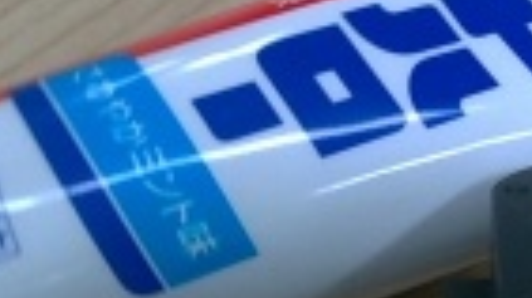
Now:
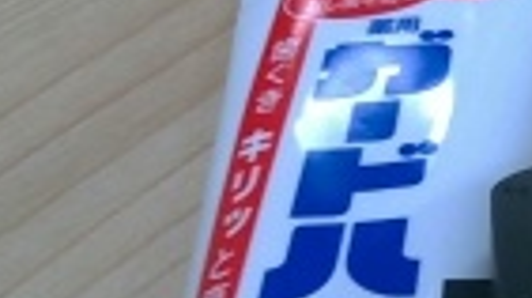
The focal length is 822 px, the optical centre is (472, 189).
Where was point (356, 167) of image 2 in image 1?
moved
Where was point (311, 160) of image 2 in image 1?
moved
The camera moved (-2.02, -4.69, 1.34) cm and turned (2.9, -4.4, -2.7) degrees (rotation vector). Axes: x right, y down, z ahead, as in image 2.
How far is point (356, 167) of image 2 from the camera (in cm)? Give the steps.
In image 1: it moved, so can't triangulate
Estimated depth ≈ 11.8 cm
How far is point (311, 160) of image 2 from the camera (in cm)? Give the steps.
In image 1: it moved, so can't triangulate
Estimated depth ≈ 11.9 cm
